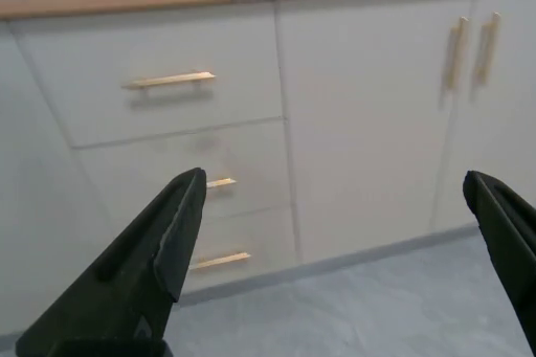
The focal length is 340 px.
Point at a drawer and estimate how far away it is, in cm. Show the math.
Position in the image: (91, 52)
Edge pixels: (40, 83), (276, 64)
Span in pixels = √((276 - 40)² + (83 - 64)²) = 237 px
Physical span ≈ 37.7 cm
Depth = focal length · physical span / span in pixels = 340 · 37.7 / 237 = 54.1 cm
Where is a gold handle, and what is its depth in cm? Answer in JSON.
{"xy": [140, 84], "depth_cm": 56.9}
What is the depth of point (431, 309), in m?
0.94
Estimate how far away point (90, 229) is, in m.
0.70
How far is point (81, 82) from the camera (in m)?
0.55
